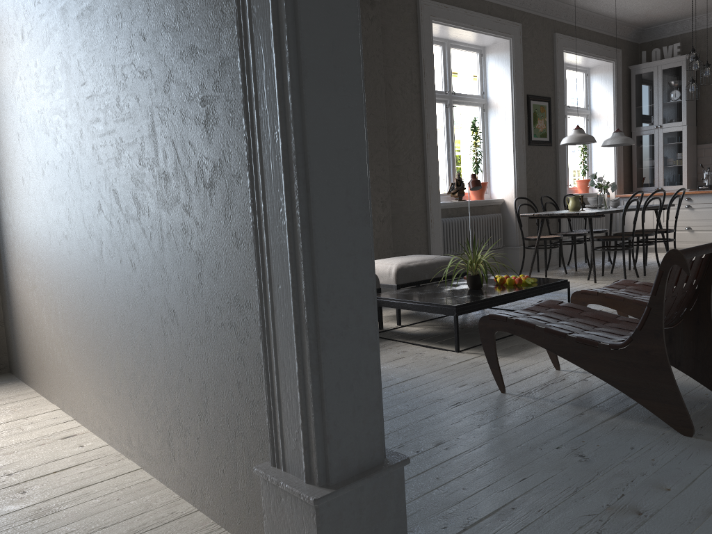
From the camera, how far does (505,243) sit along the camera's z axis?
766 centimetres

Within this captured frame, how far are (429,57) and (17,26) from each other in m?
4.22

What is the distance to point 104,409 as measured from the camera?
2578 millimetres

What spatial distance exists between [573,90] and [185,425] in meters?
15.5

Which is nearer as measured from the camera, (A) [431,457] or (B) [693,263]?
(A) [431,457]

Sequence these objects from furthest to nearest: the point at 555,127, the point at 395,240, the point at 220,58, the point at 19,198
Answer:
the point at 555,127
the point at 395,240
the point at 19,198
the point at 220,58

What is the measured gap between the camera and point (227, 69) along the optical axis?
60.6 inches

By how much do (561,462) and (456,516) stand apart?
54cm

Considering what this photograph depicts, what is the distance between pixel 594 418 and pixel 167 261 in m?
1.81

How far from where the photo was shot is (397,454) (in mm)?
1572

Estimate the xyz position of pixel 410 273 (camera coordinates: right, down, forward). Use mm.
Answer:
(217, 51, 4768)

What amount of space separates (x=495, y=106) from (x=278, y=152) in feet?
21.6

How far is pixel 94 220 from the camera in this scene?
94.7 inches

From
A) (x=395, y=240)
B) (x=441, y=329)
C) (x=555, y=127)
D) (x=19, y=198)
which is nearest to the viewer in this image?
(x=19, y=198)

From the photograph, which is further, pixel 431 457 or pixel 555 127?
pixel 555 127

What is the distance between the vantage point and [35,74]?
9.07 feet

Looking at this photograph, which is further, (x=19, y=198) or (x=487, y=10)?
(x=487, y=10)

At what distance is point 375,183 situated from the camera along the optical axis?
18.6ft

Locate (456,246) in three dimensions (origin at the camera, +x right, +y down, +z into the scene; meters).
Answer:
(0.84, -0.23, 6.97)

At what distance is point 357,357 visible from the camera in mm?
1454

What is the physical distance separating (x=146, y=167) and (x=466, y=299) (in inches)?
96.7

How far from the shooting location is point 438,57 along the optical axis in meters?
12.2

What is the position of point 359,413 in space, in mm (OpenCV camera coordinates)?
(-56, 348, 1465)
